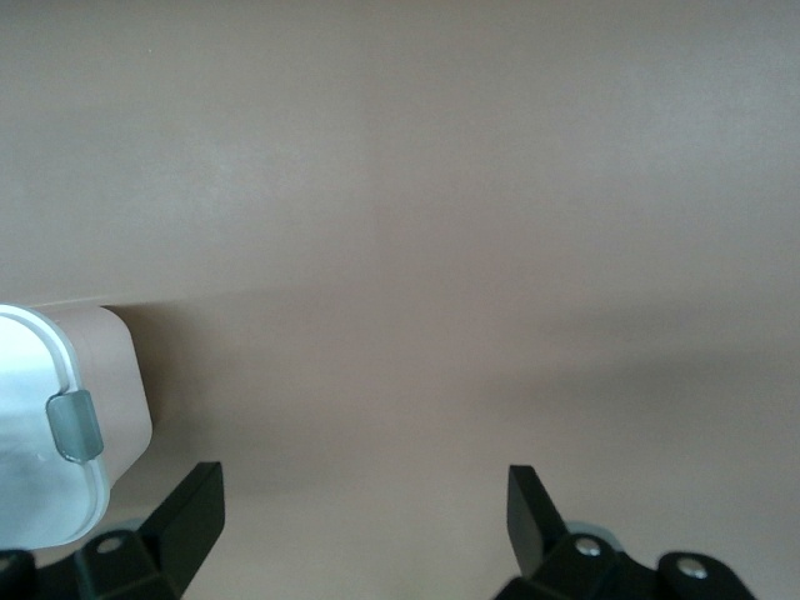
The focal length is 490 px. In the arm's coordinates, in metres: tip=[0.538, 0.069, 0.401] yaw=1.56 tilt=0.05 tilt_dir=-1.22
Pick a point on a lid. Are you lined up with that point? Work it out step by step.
Lid: at (54, 481)
Spot straight below the gripper: (407, 307)
Offset right in the image: about -0.323 m
Offset up in the image: about -0.138 m
Image right, in the arm's axes = (cos(yaw), sin(yaw)) = (cos(1.56), sin(1.56)) = (0.011, 1.000)
Image up, in the arm's axes = (-sin(yaw), cos(yaw)) = (-1.000, 0.011)
Move = offset right * image right + offset up * image up = -0.323 * (0.011, 1.000) + (-0.138) * (-1.000, 0.011) = (0.134, -0.325) m
Target = tip + move = (0.538, 0.069) + (0.134, -0.325) = (0.672, -0.256) m
Distance to move = sqrt(0.134^2 + (-0.325)^2) = 0.352 m
Lined up (within 0.02 m)? 0.352 >= 0.02, so no
